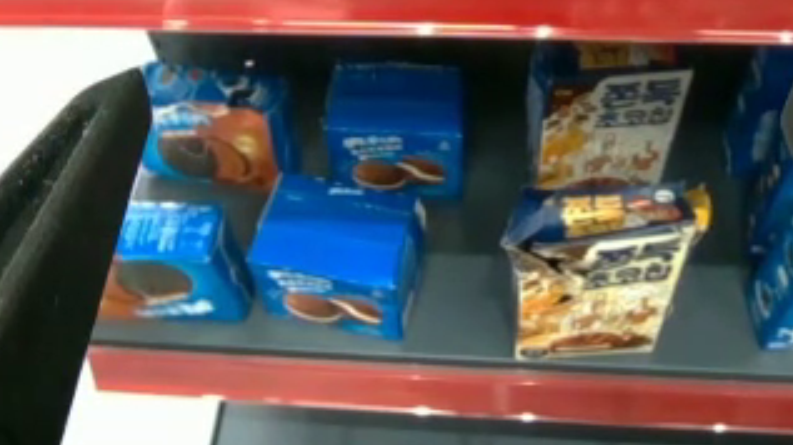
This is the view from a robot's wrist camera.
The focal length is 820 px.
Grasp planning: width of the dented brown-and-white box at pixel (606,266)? About 10.7 cm
